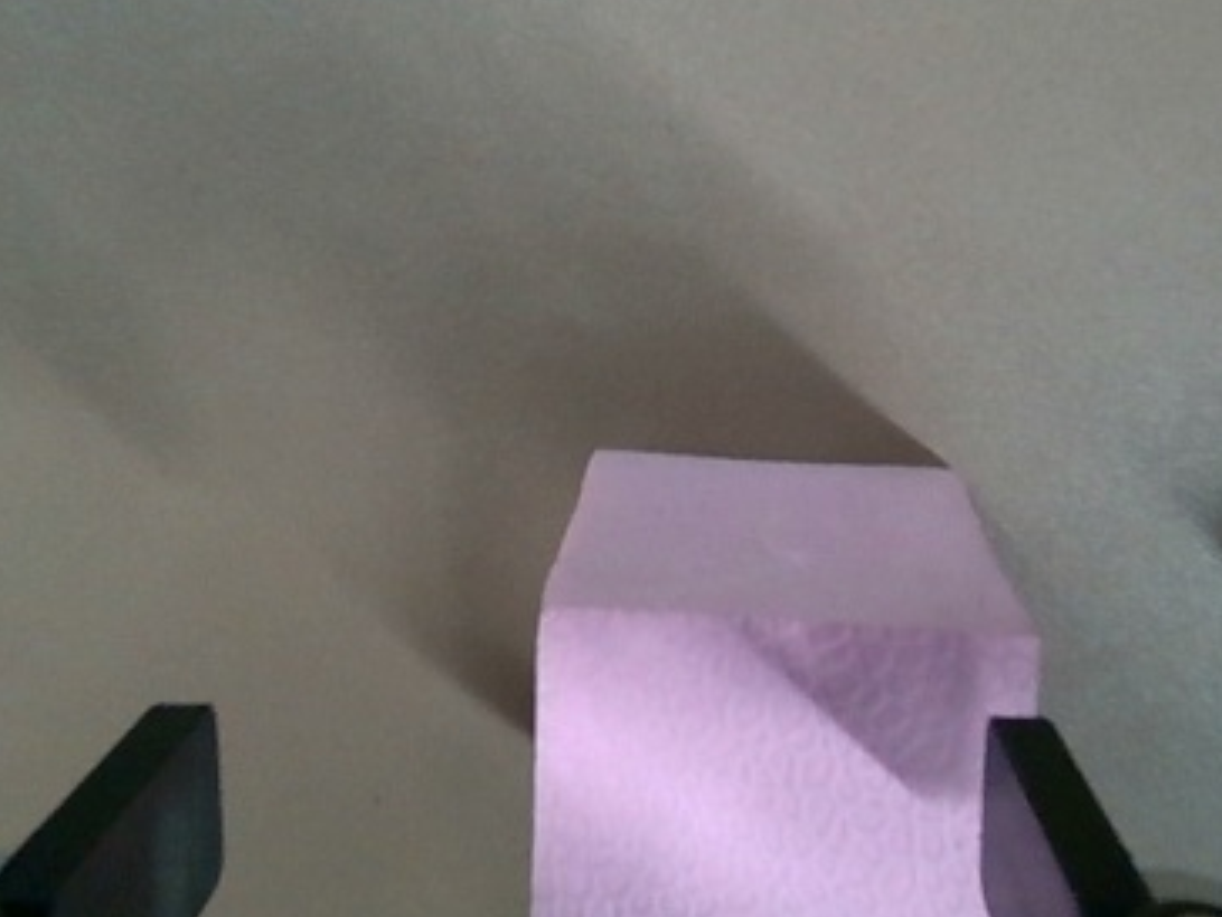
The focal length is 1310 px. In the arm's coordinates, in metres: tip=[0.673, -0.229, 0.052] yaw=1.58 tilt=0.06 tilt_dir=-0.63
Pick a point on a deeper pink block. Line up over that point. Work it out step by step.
Deeper pink block: at (783, 643)
Where the gripper would land: (603, 778)
Gap right in the picture ~ 0.023 m
Gap up in the picture ~ 0.023 m
Picture right, in the arm's axes = (cos(yaw), sin(yaw)) = (cos(1.58), sin(1.58)) = (-0.009, 1.000)
Picture up, in the arm's axes = (-sin(yaw), cos(yaw)) = (-1.000, -0.009)
Move = gap right * picture right + gap up * picture up = 0.023 * (-0.009, 1.000) + 0.023 * (-1.000, -0.009) = (-0.023, 0.023) m
New position = tip + move = (0.673, -0.229) + (-0.023, 0.023) = (0.650, -0.206) m
Distance to move = sqrt((-0.023)**2 + 0.023**2) = 0.033 m
Already lined up (within 0.02 m)? 0.033 >= 0.02, so no
